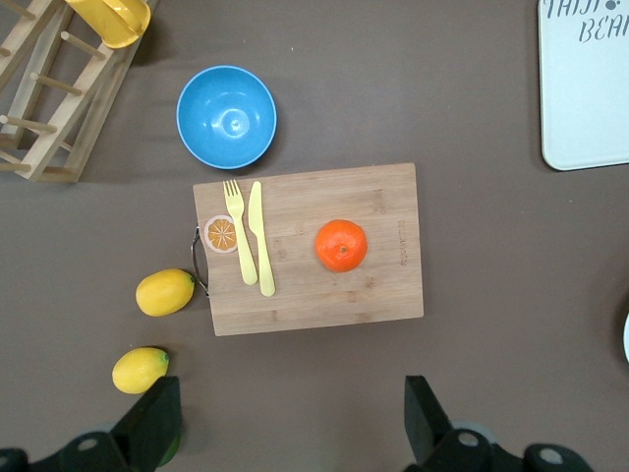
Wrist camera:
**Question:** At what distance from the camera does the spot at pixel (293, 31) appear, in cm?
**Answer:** Maybe 54.7 cm.

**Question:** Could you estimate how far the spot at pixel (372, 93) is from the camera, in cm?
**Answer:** Close to 56.0 cm.

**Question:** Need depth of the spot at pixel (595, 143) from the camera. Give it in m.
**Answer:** Looks like 0.572 m.

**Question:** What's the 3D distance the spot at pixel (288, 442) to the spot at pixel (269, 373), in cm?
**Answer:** approx 12.8 cm

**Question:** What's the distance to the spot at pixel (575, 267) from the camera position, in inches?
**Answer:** It's about 23.6 in away.

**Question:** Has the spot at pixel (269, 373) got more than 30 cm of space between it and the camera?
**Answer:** yes

